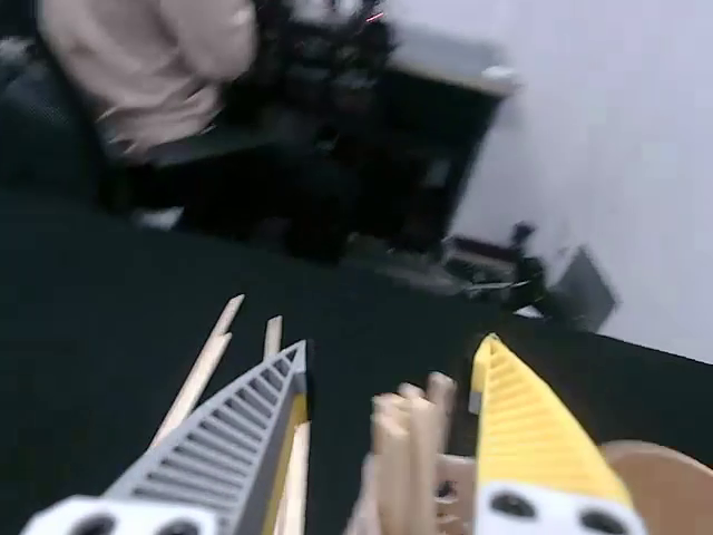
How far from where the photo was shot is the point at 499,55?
169.4 centimetres

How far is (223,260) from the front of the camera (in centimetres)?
51.4

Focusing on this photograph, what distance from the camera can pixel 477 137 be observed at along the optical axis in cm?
165.5

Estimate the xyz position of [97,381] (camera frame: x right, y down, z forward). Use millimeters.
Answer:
(-188, 83, 368)

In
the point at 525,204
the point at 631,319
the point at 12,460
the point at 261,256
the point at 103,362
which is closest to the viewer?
the point at 12,460

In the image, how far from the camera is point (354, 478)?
0.35 metres

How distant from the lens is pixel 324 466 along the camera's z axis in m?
0.35

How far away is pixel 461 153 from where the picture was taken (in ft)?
5.51

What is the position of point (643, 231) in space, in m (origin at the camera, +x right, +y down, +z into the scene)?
(0.690, -0.087, 1.211)

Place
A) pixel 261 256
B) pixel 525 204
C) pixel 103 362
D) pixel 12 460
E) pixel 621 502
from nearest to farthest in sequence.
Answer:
1. pixel 621 502
2. pixel 12 460
3. pixel 103 362
4. pixel 261 256
5. pixel 525 204

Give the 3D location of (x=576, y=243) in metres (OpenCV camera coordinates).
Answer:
(0.662, -0.072, 1.512)

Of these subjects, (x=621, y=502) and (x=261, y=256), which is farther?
(x=261, y=256)

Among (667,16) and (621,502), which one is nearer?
(621,502)

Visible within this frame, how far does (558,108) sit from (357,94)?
697 millimetres

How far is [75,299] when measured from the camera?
1.406ft

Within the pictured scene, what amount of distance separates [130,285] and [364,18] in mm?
1103

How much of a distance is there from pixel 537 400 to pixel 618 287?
1321mm

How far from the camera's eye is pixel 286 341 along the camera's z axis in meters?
0.44

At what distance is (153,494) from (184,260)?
0.45 metres

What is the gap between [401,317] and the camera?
0.50 meters

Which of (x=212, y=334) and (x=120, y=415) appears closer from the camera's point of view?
(x=120, y=415)

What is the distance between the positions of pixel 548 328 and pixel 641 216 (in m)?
0.86

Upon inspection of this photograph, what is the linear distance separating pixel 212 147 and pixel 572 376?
2.185 feet
